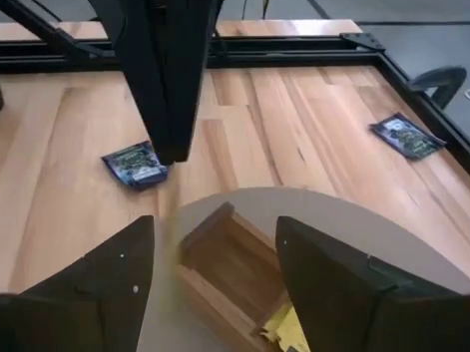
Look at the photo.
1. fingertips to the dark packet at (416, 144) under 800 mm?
yep
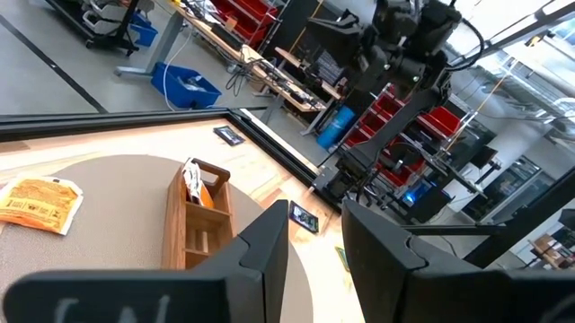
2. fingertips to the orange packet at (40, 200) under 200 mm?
nope
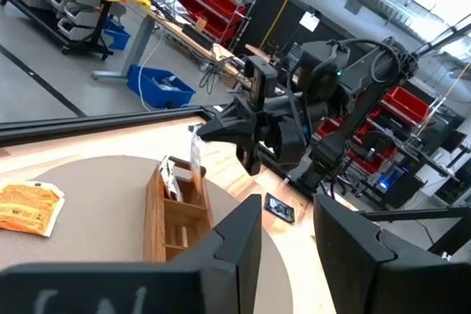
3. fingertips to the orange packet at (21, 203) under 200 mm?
nope
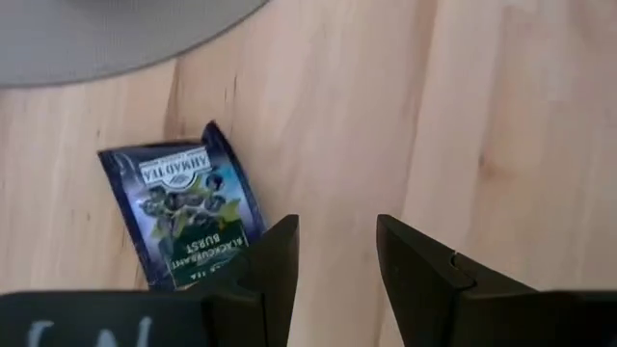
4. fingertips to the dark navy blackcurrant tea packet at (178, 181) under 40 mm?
nope
